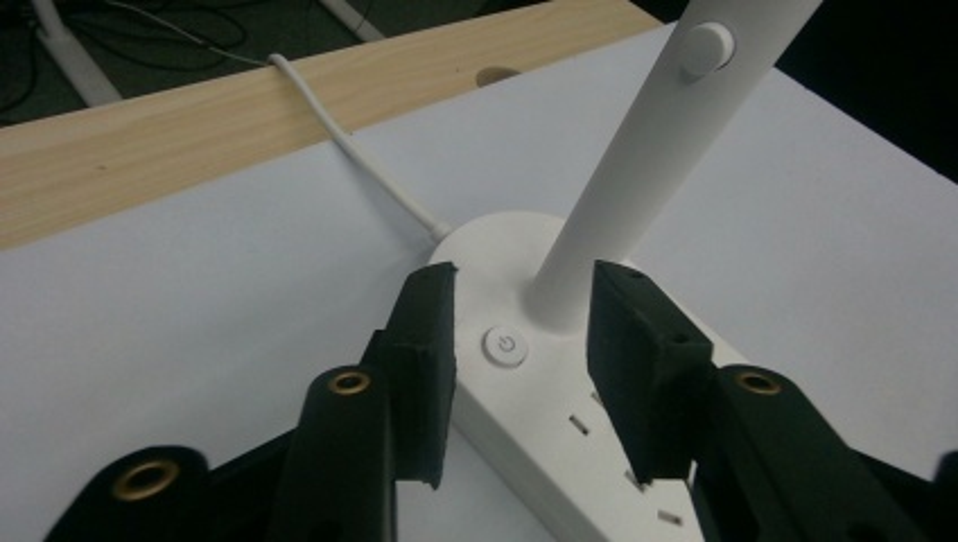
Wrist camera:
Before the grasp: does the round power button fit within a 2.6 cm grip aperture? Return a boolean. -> true
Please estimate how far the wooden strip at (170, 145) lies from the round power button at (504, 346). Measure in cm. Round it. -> It's about 22 cm.
